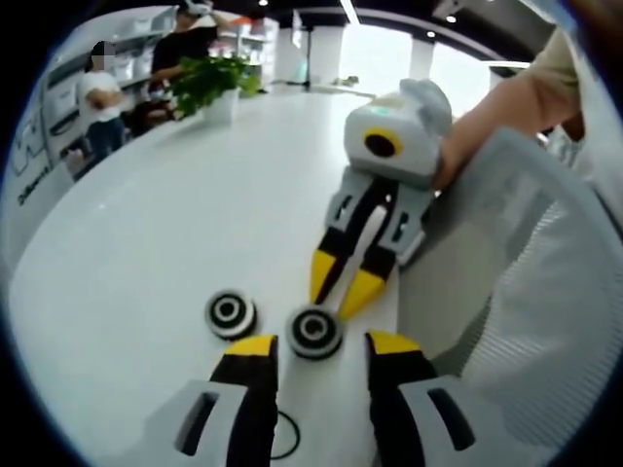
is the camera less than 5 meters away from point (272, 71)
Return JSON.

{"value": true}

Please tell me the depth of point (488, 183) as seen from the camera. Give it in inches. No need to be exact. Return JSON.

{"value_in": 6}

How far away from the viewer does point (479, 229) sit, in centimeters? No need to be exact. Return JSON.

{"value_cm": 16}

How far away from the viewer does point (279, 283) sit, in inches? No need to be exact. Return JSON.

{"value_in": 7}

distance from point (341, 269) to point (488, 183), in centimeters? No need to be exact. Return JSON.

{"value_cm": 17}

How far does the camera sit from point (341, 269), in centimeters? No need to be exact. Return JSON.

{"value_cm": 18}

